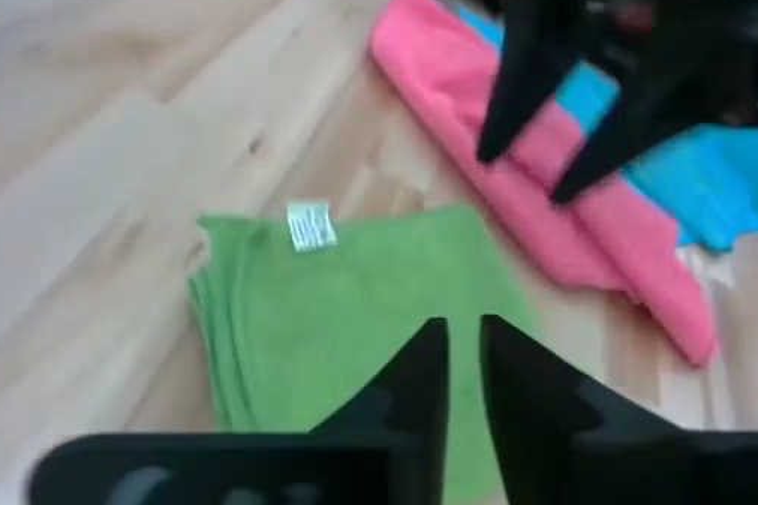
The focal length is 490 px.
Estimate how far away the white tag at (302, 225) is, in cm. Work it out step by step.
Physical span ≈ 2.3 cm
Opposite edges: (287, 229), (330, 220)
Span in the image = √((330 − 287)² + (229 − 220)²) = 44 px
Depth = focal length × physical span ÷ span in the image = 490 × 2.3 ÷ 44 = 25.6 cm
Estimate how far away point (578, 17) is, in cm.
20.8
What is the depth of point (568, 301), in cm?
30.5
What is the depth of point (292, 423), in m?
0.192
